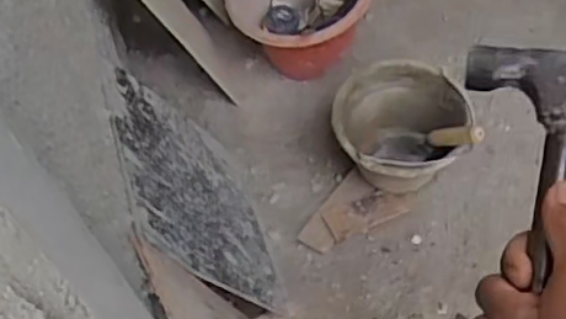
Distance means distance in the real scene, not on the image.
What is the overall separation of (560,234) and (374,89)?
120.8cm

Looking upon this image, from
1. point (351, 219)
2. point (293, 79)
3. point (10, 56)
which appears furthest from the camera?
point (293, 79)

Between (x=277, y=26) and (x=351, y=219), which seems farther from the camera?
(x=277, y=26)

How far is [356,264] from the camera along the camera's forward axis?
150.0 centimetres

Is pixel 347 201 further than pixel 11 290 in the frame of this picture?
Yes

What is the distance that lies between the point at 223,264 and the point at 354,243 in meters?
0.338

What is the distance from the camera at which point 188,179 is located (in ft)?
4.484

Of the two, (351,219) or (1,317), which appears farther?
(351,219)

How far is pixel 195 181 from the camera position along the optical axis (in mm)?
1381

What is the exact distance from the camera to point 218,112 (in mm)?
1734

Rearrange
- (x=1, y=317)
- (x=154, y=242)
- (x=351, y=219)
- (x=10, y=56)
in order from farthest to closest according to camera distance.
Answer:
(x=351, y=219) > (x=154, y=242) > (x=10, y=56) > (x=1, y=317)

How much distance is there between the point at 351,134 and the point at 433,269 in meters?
0.380

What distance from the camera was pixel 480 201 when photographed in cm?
159.8

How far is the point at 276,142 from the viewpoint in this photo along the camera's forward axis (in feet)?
5.502

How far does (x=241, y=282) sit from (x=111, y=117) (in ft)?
1.152

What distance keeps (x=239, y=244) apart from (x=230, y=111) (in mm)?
426

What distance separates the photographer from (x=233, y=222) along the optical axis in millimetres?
1451

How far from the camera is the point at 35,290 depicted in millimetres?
475

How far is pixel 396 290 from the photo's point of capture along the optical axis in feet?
4.777

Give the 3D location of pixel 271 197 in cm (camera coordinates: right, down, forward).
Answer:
(-2.2, 8.2, 159.9)

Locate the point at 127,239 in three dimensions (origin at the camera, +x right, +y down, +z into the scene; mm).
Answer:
(-204, 107, 1012)

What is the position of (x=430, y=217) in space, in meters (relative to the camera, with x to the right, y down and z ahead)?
(0.310, 0.122, 1.565)

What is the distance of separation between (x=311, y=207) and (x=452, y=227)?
295mm
